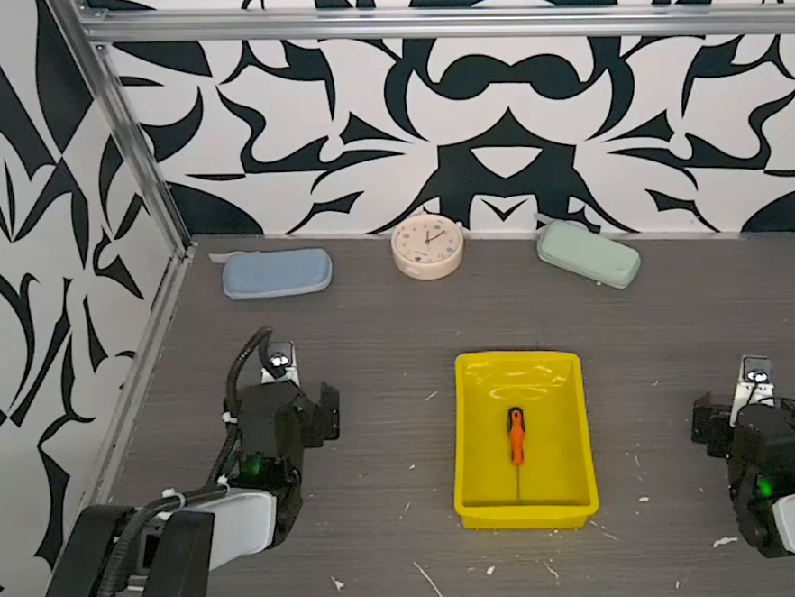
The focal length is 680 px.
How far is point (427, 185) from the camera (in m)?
1.196
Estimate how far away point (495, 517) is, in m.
0.854
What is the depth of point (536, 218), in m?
1.253
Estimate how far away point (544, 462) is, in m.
0.945
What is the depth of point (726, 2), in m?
0.955
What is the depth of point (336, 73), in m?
1.038
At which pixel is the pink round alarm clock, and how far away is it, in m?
(425, 247), 1.184 m
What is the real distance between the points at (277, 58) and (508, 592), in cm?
81.6
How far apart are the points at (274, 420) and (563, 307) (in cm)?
58.8
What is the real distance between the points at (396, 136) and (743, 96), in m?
0.553
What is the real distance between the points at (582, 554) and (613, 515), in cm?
6.8
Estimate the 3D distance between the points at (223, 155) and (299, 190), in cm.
13.6
